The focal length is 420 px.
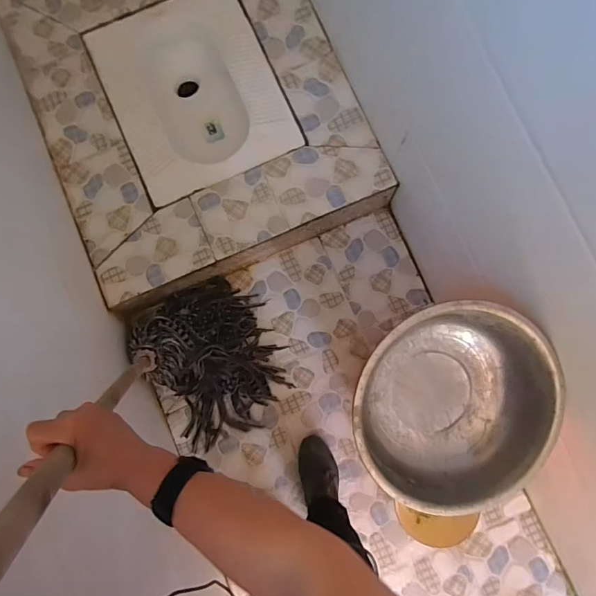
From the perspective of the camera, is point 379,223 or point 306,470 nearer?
point 306,470

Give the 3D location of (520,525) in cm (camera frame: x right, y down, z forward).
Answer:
(54.8, 56.5, 102.4)

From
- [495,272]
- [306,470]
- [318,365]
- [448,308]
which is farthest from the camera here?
[318,365]

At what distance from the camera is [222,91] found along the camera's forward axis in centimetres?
135.1

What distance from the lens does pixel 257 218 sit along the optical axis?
1.068m

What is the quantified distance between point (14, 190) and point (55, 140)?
0.363m

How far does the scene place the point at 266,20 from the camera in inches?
45.72

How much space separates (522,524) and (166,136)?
1.361 m

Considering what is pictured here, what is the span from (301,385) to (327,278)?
0.302m

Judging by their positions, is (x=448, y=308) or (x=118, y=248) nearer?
(x=448, y=308)

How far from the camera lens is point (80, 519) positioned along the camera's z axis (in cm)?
59.3

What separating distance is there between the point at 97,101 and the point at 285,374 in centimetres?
90.3

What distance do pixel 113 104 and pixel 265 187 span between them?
48.6 centimetres

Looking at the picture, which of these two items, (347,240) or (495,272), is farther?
(347,240)

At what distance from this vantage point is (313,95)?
3.705ft

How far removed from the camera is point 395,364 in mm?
809

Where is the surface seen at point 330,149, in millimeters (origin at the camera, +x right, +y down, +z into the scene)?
(80, -374, 1098)

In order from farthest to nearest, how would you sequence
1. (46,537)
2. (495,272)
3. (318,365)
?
(318,365) → (495,272) → (46,537)

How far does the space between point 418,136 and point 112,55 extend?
2.763ft

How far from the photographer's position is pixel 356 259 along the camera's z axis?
1.173 meters

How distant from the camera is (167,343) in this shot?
1.016m

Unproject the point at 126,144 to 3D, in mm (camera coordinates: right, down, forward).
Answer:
(-465, -410, 1127)

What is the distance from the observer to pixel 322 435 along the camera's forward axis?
1088 mm
